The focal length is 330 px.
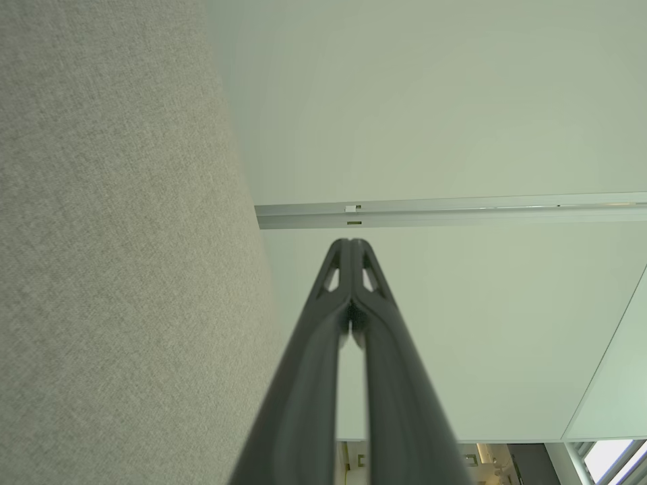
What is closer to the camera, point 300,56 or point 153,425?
point 153,425

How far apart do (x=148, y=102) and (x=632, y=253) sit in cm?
99.9

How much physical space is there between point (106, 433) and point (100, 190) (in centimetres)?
13.4

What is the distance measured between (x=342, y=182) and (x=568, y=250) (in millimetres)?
561

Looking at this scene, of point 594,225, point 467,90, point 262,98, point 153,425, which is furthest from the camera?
point 594,225

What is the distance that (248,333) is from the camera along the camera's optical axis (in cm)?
38.3

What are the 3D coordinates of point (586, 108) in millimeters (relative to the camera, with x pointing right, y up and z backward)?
(493, 252, -571)

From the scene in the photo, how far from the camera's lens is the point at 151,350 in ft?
0.717

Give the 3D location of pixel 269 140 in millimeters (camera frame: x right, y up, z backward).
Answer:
(-111, 216, -687)

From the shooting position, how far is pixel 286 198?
0.759 meters

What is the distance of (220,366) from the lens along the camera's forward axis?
12.23 inches

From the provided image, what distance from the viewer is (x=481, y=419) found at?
3.669 feet

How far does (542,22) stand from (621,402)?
1185 millimetres

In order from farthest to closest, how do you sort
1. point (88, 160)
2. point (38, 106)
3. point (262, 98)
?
point (262, 98), point (88, 160), point (38, 106)

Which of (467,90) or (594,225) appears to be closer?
(467,90)

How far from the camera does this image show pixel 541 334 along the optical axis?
89.6 centimetres

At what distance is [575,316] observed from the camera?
2.779 ft

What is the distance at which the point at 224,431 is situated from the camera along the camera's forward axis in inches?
12.63

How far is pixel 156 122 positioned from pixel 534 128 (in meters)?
0.662

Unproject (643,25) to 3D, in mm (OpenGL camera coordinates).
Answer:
(538, 365, -487)

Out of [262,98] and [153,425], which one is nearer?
[153,425]

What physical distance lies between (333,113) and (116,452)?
0.605 m

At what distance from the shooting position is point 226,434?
0.324 metres
